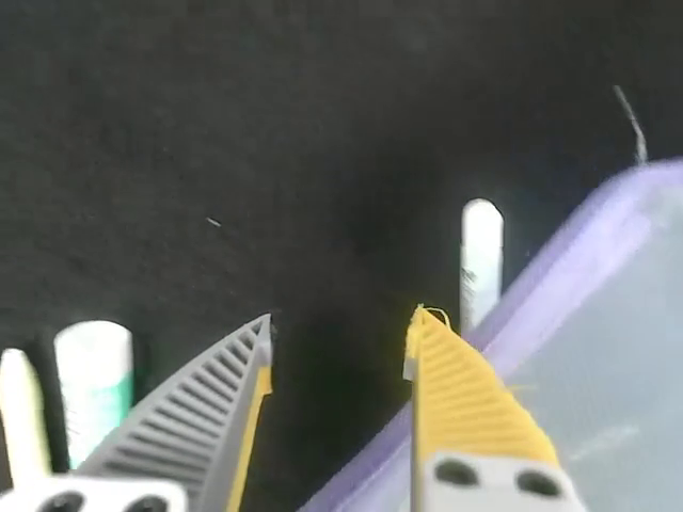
Operator: the depth at the pouch seen at 598,319? A rough figure will do. Answer in a sentence.
Robot: The depth is 16 centimetres.
Operator: Is the spot at pixel 154,125 more distant from the camera than 9 centimetres?
Robot: Yep
Operator: what depth is the spot at pixel 649,182 at
A rough figure will do. Tell me briefly.
Robot: About 16 centimetres from the camera.
Operator: Which lies at the greater depth: the spot at pixel 582,477 or the spot at pixel 625,106? Tell me briefly.
Robot: The spot at pixel 582,477.
Operator: Could you tell me how far apart the spot at pixel 625,106 and the pouch seen at 598,319 really are? A rough figure will do. Answer in a sentence.
Robot: The distance is about 7 centimetres.
